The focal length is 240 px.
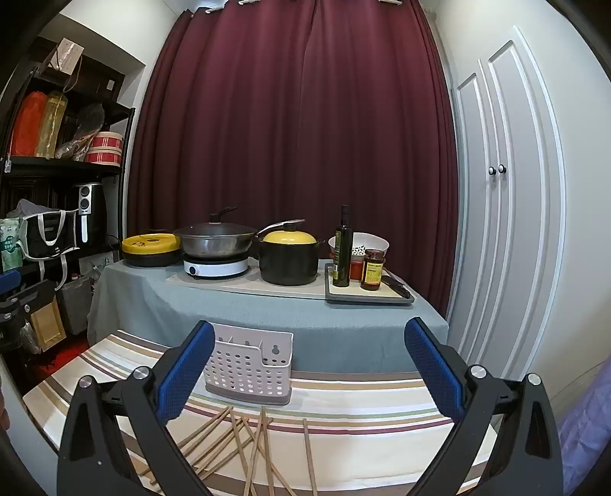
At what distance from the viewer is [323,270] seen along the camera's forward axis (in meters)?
0.969

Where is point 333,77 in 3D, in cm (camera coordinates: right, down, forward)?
(12.3, -88.8, 90.0)

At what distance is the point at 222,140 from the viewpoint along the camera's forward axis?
3.464 feet

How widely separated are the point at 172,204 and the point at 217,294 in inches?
29.18

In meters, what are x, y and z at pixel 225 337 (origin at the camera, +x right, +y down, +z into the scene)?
(-0.173, 0.166, 0.446)

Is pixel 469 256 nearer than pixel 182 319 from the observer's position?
No

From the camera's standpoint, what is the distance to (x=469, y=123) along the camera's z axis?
80.2cm

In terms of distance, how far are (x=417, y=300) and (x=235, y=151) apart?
1079 millimetres

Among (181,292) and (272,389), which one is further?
(181,292)

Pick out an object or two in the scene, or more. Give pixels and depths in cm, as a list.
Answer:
- striped counter (382,397): 42.7 cm
- perforated caddy (248,372): 38.8 cm
- wooden chopsticks (244,442): 29.3 cm

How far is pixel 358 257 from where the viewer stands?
0.793 m

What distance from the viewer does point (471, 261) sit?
0.889m

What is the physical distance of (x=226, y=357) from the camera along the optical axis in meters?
0.385

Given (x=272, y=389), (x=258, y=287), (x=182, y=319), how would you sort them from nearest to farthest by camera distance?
1. (x=272, y=389)
2. (x=182, y=319)
3. (x=258, y=287)

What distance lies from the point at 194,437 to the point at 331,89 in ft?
4.396

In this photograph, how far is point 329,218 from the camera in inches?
43.59

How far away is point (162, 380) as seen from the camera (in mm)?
64

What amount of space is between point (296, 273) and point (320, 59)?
1.102 metres
